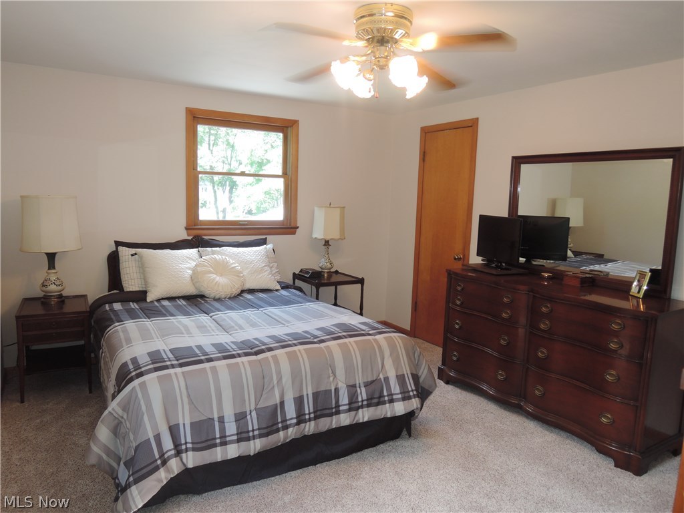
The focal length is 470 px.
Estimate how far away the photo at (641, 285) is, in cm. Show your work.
Edge pixels: (648, 270), (638, 298)
Physical size ≈ 17.6 cm
Apparent size = sqrt((648 - 638)^2 + (298 - 270)^2) = 30 px
Distance from the camera = focal length * physical size / apparent size = 470 * 17.6 / 30 = 275.7 cm
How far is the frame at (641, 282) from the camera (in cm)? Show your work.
Edge pixels: (647, 269), (638, 298)
Physical size ≈ 17.7 cm
Apparent size = sqrt((647 - 638)^2 + (298 - 269)^2) = 30 px
Distance from the camera = focal length * physical size / apparent size = 470 * 17.7 / 30 = 277.3 cm
